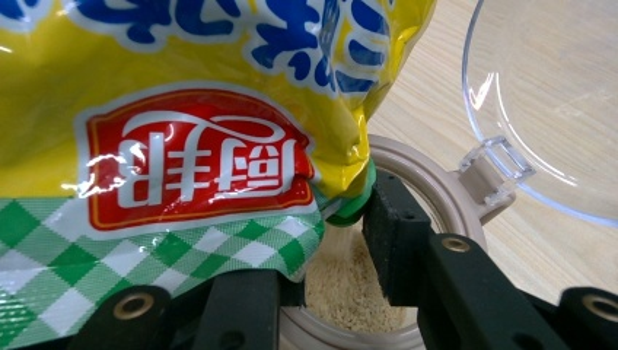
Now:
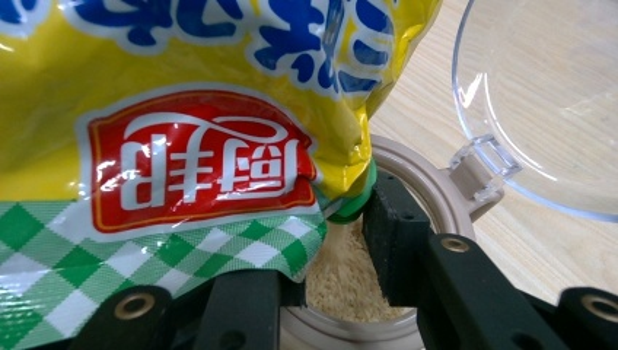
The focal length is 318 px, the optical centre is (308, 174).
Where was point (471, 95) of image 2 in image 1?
[482, 96]
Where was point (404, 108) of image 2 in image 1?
[410, 108]
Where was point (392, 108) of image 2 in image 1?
[398, 108]
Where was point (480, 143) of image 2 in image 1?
[491, 145]
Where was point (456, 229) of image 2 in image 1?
[466, 232]
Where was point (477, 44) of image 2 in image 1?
[488, 43]
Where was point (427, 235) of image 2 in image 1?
on the gripper
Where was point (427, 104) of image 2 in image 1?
[435, 104]
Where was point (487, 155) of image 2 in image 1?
[499, 157]
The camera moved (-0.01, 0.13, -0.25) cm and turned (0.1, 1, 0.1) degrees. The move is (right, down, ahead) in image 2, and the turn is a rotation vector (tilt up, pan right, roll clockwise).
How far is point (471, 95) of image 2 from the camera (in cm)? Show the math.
In image 1: (482, 96)
Lens distortion: small
Corrected for the turn = (482, 96) rotated by (-0.1, -1, -0.1) degrees = (475, 97)
Shift in x = 475 - 471 = 4 px, too small to triangulate
Depth by eye ~ 10.8 cm
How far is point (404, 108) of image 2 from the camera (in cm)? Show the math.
In image 1: (410, 108)
Lens distortion: small
Corrected for the turn = (410, 108) rotated by (-0.1, -1, -0.1) degrees = (404, 109)
Shift in y = 109 - 108 = 1 px, too small to triangulate
Depth by eye ~ 26.2 cm
